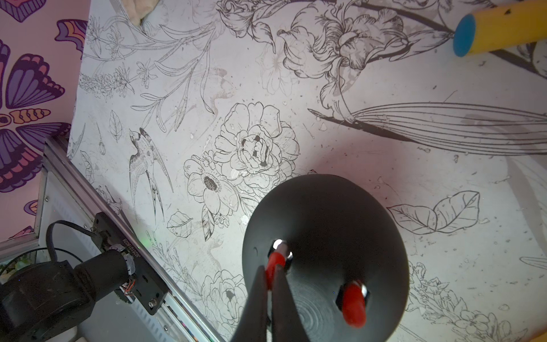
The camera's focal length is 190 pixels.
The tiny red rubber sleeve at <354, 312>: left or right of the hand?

right

